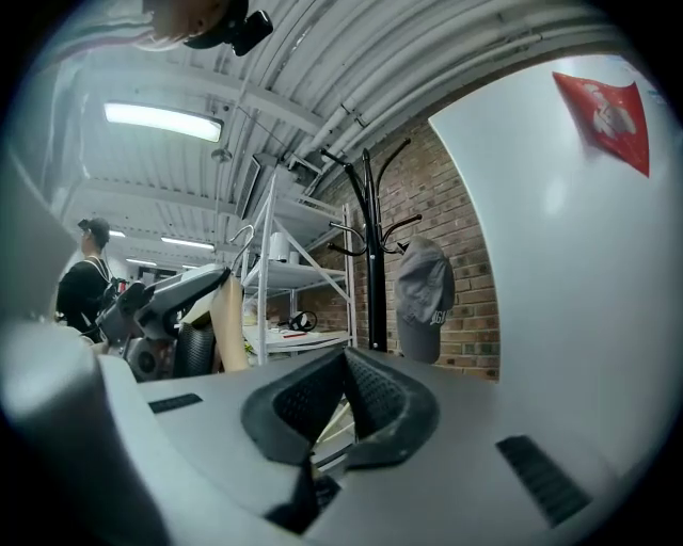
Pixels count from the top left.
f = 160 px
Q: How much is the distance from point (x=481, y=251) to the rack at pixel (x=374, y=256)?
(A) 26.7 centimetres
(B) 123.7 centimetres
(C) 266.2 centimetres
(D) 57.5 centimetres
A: D
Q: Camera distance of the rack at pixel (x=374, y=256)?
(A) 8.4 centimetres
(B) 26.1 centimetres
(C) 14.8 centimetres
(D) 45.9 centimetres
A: D
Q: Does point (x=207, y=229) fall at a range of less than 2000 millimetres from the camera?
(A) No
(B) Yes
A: A
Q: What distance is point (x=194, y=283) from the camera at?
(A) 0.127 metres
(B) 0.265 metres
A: A
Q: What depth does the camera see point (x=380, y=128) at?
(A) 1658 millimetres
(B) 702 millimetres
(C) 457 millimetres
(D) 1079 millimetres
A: D
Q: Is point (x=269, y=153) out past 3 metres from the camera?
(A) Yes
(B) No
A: B
